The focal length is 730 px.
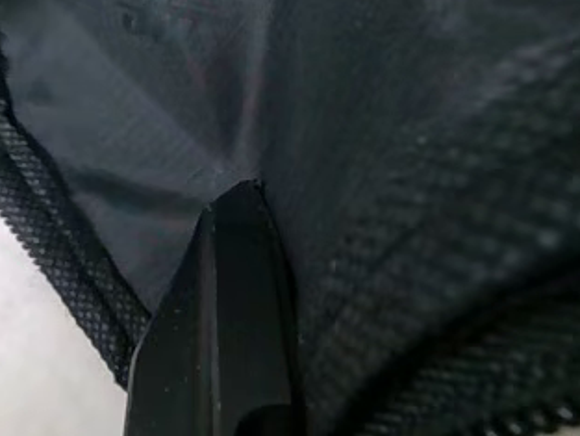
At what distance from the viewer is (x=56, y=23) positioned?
11.0 centimetres

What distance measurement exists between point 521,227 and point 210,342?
0.097ft

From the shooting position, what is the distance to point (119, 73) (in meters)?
0.108

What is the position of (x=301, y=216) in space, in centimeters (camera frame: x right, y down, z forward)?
(0.1, 0.0, 8.4)

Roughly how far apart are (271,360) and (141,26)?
60mm

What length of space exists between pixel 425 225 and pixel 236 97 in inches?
1.81

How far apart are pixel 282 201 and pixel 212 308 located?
0.070ft

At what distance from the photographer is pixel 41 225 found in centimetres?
10.6

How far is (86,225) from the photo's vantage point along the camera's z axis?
4.24 inches

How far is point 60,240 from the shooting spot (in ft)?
0.348

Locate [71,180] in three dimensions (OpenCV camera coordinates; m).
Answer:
(-0.034, -0.006, 0.109)

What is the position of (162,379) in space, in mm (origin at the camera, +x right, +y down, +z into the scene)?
(-12, 15, 68)

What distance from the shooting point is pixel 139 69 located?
0.107m

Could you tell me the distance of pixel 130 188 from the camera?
4.25 inches

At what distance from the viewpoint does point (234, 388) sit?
0.215 feet

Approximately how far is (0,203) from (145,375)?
2.01 inches

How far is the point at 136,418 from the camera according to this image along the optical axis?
0.065 metres
